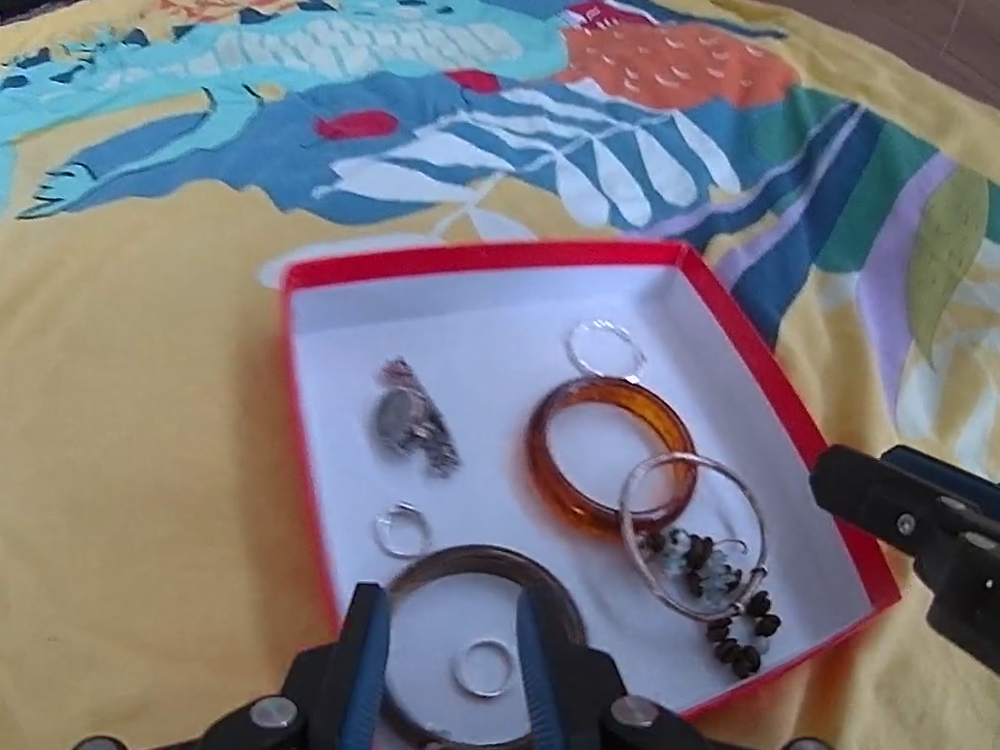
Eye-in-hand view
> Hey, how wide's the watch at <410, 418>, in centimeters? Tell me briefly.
The breadth of the watch at <410, 418> is about 2.9 cm.
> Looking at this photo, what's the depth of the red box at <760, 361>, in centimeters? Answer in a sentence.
The red box at <760, 361> appears at a camera distance of 24.7 cm.
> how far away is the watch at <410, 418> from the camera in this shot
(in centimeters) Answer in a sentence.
Along the camera's viewing axis, the watch at <410, 418> is 23.5 cm out.
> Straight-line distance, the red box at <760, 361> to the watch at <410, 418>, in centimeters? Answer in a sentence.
The real-world distance between the red box at <760, 361> and the watch at <410, 418> is approximately 16.2 cm.
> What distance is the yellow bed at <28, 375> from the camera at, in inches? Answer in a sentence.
Along the camera's viewing axis, the yellow bed at <28, 375> is 8.9 in out.
